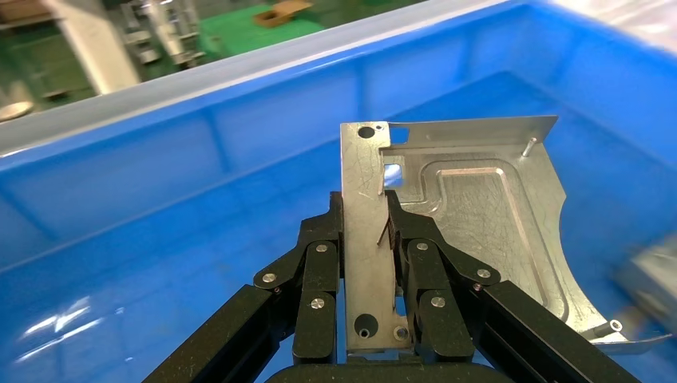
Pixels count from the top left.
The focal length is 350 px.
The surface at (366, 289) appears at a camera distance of 14.0 centimetres.
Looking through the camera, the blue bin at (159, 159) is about 26.7 centimetres away.
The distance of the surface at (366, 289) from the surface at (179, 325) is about 15.5 centimetres.
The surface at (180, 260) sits 26.3 centimetres from the camera.
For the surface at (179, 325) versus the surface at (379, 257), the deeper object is the surface at (179, 325).
